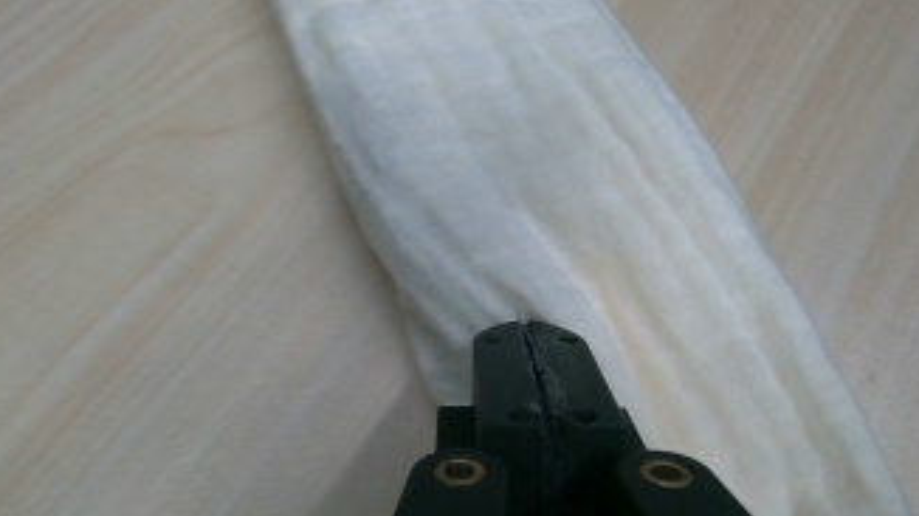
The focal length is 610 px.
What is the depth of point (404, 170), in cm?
11.9
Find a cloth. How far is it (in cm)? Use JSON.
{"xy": [548, 201], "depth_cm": 11.7}
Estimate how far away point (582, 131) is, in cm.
12.3
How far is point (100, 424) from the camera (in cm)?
11.6
